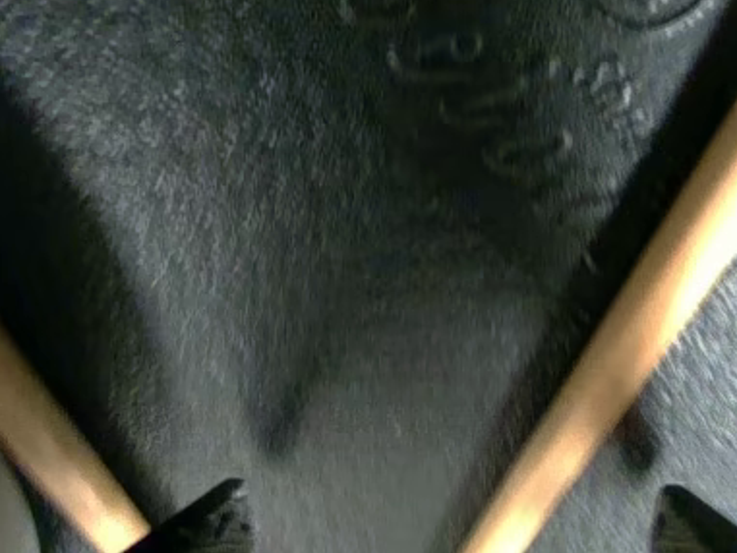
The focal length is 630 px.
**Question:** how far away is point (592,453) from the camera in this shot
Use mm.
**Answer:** 93

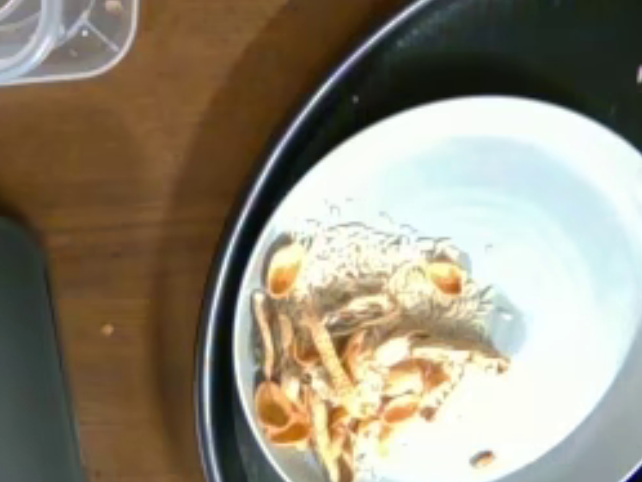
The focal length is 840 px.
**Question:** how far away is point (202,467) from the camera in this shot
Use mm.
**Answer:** 354

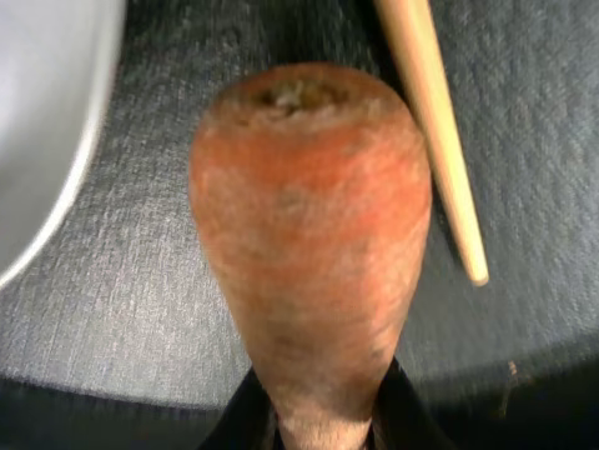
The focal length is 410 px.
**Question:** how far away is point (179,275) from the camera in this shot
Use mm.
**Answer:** 96

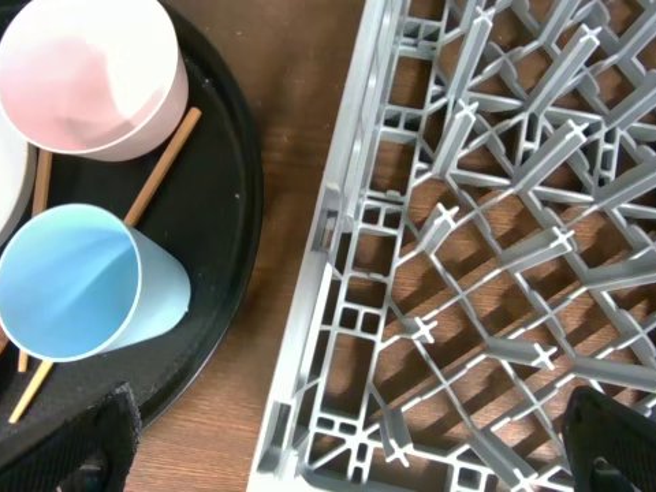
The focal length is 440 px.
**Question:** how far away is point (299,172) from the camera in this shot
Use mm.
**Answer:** 312

